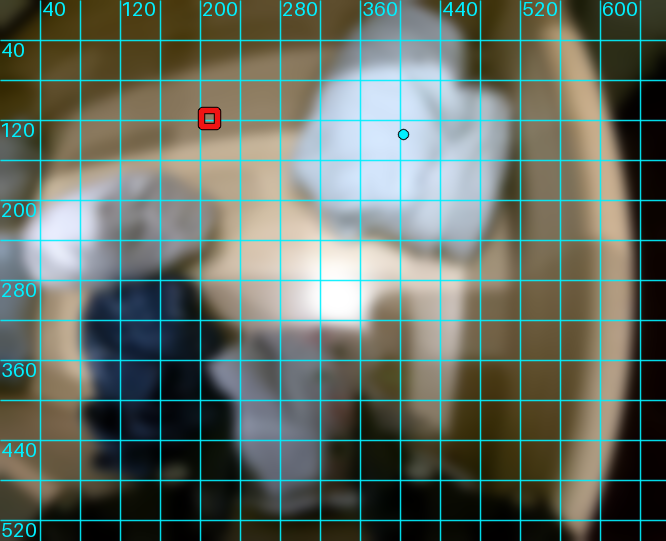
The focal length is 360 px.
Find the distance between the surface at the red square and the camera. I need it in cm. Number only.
17.3
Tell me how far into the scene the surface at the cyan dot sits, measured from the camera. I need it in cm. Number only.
11.5
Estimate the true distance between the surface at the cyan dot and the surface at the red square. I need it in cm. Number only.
11.3
